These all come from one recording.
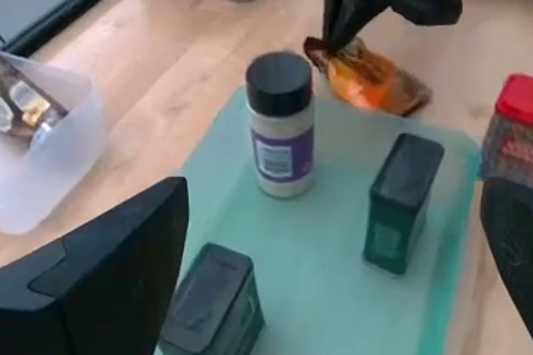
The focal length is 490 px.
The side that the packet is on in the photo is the right.
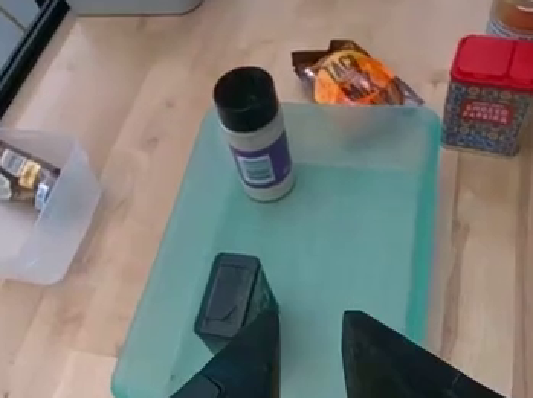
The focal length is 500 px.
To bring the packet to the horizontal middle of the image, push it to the right.
